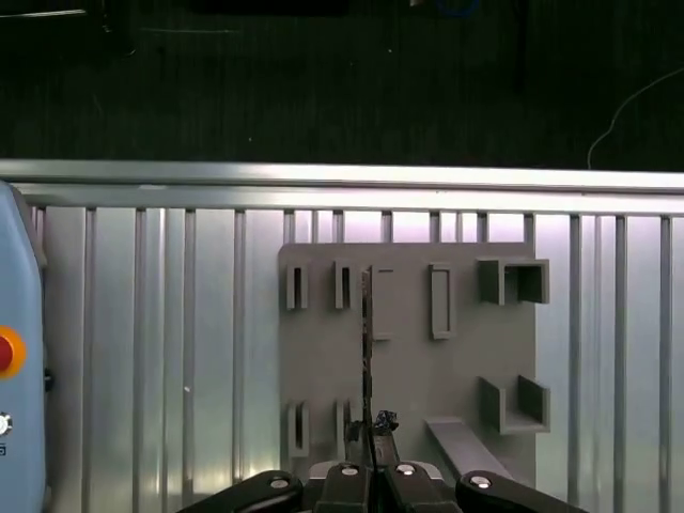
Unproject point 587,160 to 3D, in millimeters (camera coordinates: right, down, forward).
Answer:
(711, -292, 1210)

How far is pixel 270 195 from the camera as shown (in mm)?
342

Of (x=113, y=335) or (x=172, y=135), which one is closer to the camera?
(x=113, y=335)

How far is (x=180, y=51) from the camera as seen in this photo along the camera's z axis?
3.775 feet

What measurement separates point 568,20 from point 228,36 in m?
0.970

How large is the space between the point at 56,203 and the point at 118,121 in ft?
3.145

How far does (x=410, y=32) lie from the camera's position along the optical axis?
1180 mm

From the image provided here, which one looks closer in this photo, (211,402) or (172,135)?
(211,402)

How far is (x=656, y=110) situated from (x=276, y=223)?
1376 millimetres

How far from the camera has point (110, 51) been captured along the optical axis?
3.758 feet

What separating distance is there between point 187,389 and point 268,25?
111.7cm

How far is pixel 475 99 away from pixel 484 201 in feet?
3.167

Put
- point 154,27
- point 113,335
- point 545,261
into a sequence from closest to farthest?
1. point 545,261
2. point 113,335
3. point 154,27

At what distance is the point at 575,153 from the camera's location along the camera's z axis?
1.207m

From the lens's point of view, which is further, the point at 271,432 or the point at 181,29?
the point at 181,29

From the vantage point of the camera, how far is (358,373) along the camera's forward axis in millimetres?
338

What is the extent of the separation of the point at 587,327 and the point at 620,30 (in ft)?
4.216

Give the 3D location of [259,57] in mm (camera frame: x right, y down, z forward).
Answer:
(-223, -563, 1156)

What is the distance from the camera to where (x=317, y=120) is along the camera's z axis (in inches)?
45.74

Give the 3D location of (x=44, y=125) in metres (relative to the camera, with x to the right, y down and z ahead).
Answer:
(-0.806, -0.372, 1.140)

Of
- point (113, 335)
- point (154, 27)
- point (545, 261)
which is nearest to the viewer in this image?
point (545, 261)

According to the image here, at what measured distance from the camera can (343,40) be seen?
1.169 meters

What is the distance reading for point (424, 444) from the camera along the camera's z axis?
0.340 metres
